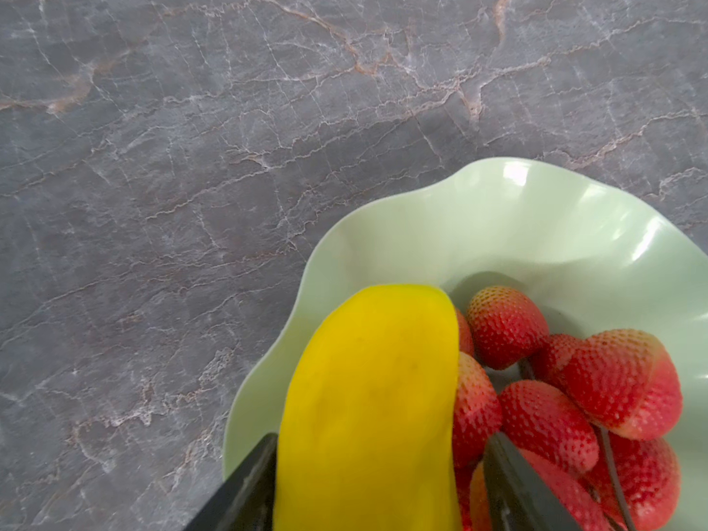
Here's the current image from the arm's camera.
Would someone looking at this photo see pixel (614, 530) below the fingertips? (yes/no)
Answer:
yes
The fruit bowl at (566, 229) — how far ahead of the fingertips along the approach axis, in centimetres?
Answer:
approx. 8.4 centimetres
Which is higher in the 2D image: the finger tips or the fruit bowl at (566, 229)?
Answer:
the fruit bowl at (566, 229)
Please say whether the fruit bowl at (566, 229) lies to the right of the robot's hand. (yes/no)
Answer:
yes
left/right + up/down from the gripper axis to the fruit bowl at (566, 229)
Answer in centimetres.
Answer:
right by 8.9 centimetres, then up by 3.4 centimetres
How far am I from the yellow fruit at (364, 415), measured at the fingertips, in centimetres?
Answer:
approx. 2.0 centimetres
